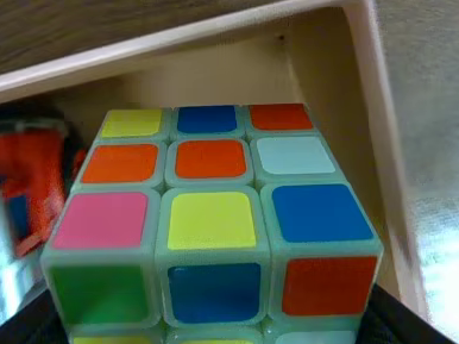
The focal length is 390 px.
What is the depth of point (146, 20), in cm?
19.2
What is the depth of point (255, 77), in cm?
19.5
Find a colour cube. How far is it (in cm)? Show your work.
Location: (212, 246)
Edges: (209, 187), (214, 324)
Apparent size = sqrt((214 - 209)^2 + (324 - 187)^2) = 137 px
Real size ≈ 2.4 cm
Depth = focal length * real size / apparent size = 390 * 2.4 / 137 = 6.8 cm
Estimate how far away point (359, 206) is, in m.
0.070
